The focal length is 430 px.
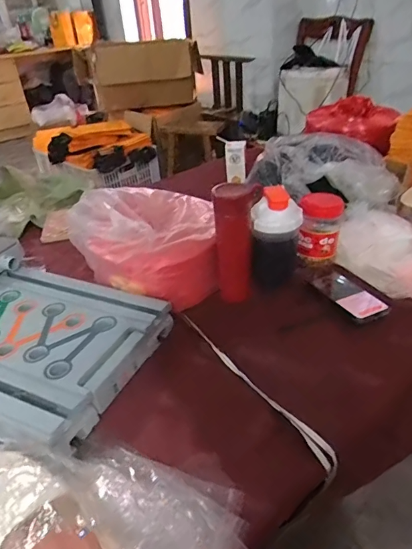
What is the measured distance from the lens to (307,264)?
0.921 meters

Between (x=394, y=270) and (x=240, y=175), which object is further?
(x=240, y=175)

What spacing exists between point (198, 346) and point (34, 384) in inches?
10.38

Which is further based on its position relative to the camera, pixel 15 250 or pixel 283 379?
pixel 15 250

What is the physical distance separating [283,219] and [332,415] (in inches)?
14.04

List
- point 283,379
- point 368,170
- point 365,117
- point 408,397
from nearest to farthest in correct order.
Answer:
point 408,397
point 283,379
point 368,170
point 365,117

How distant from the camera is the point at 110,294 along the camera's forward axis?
0.790 metres

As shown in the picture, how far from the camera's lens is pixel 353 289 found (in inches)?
32.94

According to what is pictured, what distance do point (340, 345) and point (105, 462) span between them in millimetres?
409

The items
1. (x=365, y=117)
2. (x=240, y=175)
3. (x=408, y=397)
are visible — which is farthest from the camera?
(x=365, y=117)

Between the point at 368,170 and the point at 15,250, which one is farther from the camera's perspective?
the point at 368,170

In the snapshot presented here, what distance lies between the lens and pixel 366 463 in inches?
29.06

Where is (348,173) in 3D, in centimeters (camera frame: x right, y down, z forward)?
(36.7, -26.0, 109.5)

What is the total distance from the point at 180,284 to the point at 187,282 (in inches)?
0.53

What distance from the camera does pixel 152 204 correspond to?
86.9 centimetres

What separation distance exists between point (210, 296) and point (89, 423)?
33.3 centimetres

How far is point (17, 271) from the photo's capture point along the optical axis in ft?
2.880

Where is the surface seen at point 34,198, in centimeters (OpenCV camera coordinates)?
(-56.2, -24.9, 139.7)

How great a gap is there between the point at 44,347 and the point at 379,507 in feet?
3.292

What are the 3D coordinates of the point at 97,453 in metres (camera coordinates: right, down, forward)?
(-0.147, 0.242, 0.575)

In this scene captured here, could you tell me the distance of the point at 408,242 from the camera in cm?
102.8

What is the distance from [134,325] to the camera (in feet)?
2.305

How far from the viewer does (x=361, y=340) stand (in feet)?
2.324
